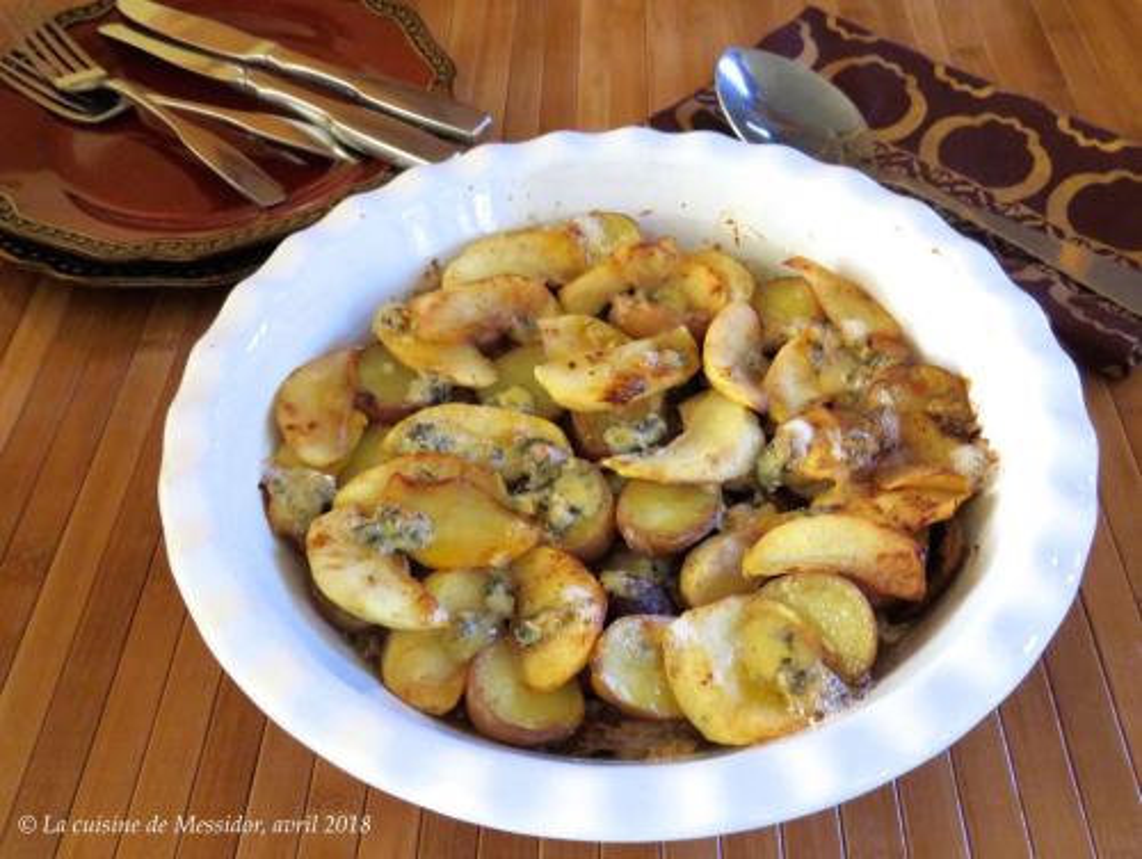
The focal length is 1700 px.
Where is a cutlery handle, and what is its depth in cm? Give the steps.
Location: (387, 97)
Edges: (263, 55), (485, 129)
Size in pixels = √((485 - 263)² + (129 - 55)²) = 234 px
Actual size ≈ 11.5 cm
Distance from the camera = focal length · actual size / size in pixels = 1700 · 11.5 / 234 = 83.5 cm
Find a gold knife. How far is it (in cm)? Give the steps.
Location: (300, 101)
Edges: (99, 28), (451, 156)
Size in pixels = √((451 - 99)² + (156 - 28)²) = 375 px
Actual size ≈ 18.2 cm
Distance from the camera = focal length · actual size / size in pixels = 1700 · 18.2 / 375 = 82.5 cm
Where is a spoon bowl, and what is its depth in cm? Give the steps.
Location: (789, 106)
Edges: (716, 67), (871, 149)
Size in pixels = √((871 - 716)² + (149 - 67)²) = 175 px
Actual size ≈ 8.8 cm
Distance from the camera = focal length · actual size / size in pixels = 1700 · 8.8 / 175 = 85.5 cm
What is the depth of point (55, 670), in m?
0.686
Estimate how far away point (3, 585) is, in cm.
71.1
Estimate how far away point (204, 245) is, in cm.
77.7
